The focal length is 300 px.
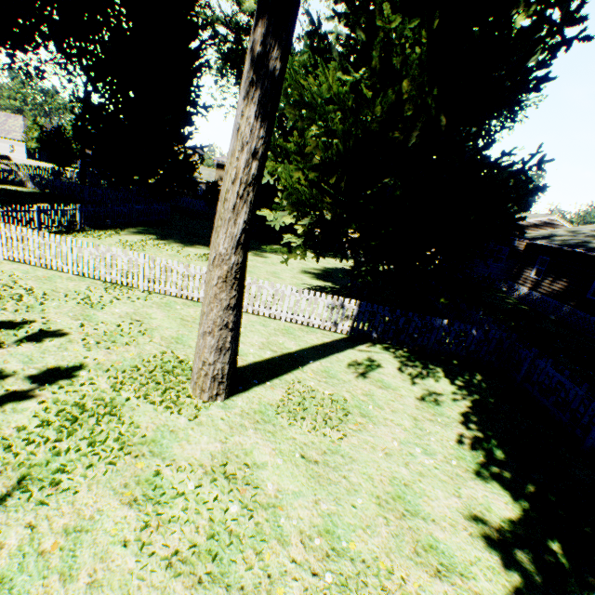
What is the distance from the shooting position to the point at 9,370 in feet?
18.3

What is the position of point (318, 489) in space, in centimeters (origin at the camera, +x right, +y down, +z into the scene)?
(32, 293, 454)

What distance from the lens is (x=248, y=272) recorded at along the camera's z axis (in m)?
15.1

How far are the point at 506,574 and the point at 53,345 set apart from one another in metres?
8.93

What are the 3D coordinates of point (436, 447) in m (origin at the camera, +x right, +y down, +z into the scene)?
(2.77, 2.99, 5.93)

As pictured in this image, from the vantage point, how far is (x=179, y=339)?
7801 millimetres

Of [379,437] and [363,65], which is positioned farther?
[363,65]

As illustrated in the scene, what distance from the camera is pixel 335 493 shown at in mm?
4535

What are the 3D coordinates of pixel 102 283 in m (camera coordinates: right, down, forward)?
(-6.71, -0.50, 10.25)

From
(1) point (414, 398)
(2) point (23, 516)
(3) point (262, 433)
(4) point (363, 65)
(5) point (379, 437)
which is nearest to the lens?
(2) point (23, 516)

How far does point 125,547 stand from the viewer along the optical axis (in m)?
3.38

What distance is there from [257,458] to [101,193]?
29.1 meters

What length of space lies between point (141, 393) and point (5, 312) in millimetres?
4784

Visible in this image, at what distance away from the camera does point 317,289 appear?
14.8 metres

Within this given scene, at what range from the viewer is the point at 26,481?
383cm

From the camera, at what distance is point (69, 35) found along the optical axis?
62.7 ft

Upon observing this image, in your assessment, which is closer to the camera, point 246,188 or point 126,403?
point 246,188

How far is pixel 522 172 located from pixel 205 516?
14694mm

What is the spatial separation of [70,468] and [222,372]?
99.1 inches

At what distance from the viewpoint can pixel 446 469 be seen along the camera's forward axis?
543cm

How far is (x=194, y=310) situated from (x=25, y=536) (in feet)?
22.3

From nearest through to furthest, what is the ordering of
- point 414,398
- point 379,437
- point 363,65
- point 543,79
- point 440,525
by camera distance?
point 440,525 → point 379,437 → point 414,398 → point 363,65 → point 543,79
